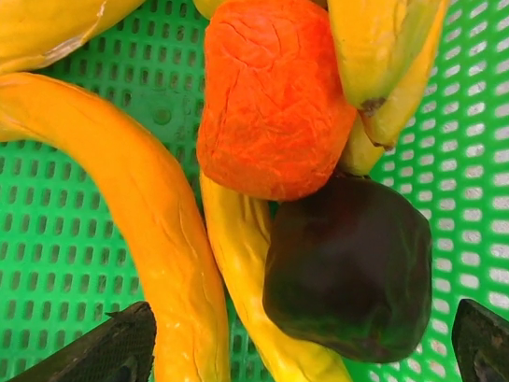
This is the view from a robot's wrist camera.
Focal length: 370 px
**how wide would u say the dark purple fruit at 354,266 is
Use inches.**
roughly 2.0 in

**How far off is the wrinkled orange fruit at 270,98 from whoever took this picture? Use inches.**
Approximately 3.5 in.

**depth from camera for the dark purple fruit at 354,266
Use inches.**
Close to 4.1 in.

